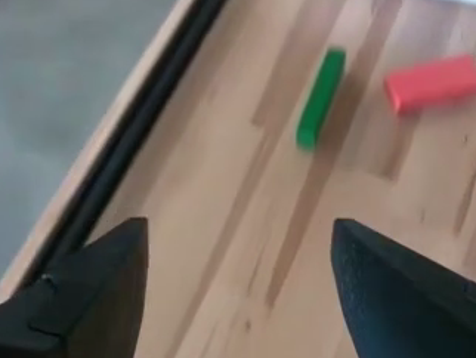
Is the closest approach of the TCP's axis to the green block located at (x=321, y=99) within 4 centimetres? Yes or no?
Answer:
No
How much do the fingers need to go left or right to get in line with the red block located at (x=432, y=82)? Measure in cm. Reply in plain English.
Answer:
Relative to the jaws, the side-to-side position of the red block located at (x=432, y=82) is 15.4 centimetres to the right.
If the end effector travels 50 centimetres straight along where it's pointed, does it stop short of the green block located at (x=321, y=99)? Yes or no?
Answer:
No
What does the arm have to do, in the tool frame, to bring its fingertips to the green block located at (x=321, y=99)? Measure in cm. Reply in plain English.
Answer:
Using the gripper's own axes, the move from the fingertips to the green block located at (x=321, y=99) is 7.3 centimetres to the right, 2.2 centimetres down and 24.2 centimetres forward.
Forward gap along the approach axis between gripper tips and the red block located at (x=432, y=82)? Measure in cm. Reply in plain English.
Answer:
Projected onto the approach axis, the distance from the fingertips to the red block located at (x=432, y=82) comes to 24.7 centimetres.
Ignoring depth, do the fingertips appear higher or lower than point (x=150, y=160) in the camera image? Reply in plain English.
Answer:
In the camera image, the fingertips appear lower than point (x=150, y=160).
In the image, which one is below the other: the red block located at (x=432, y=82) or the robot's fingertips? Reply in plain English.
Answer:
In the image, the robot's fingertips are below the red block located at (x=432, y=82).
